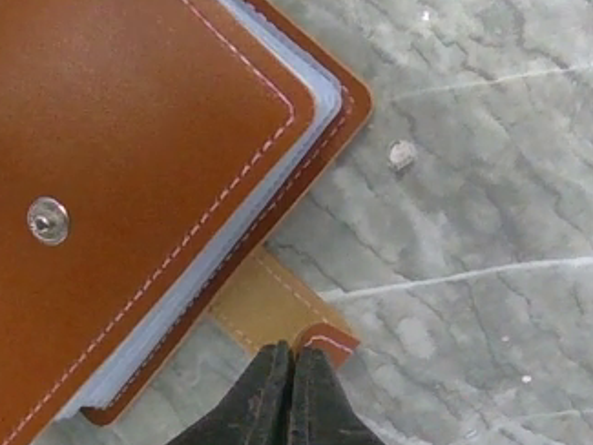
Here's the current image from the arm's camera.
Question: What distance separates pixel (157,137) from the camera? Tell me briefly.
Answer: The distance from the camera to pixel (157,137) is 141 millimetres.

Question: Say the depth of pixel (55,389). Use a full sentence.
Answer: As far as I can tell, pixel (55,389) is 154 millimetres from the camera.

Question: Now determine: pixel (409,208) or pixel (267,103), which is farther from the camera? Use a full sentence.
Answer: Given pixel (409,208) and pixel (267,103), the farther one from the lens is pixel (409,208).

